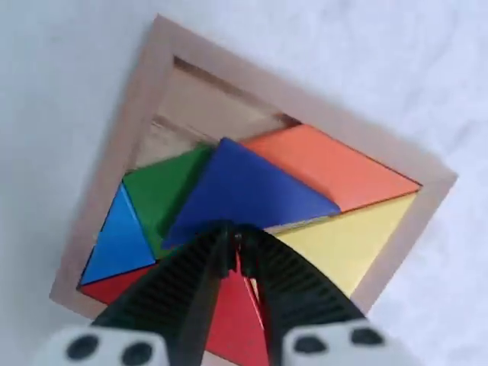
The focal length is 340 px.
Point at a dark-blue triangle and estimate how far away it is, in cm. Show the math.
Position in the image: (241, 188)
Opposite edges: (233, 141), (250, 222)
Size in pixels = √((250 - 233)² + (222 - 141)²) = 83 px
True size ≈ 3.0 cm
Depth = focal length · true size / size in pixels = 340 · 3.0 / 83 = 12.3 cm
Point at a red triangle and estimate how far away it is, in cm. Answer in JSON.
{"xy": [236, 335], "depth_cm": 14.1}
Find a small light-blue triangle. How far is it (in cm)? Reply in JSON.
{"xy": [120, 251], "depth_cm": 13.2}
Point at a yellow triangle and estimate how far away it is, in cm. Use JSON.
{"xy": [343, 244], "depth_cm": 12.8}
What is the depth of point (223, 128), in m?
0.12
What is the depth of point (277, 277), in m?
0.10
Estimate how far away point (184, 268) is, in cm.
10.2
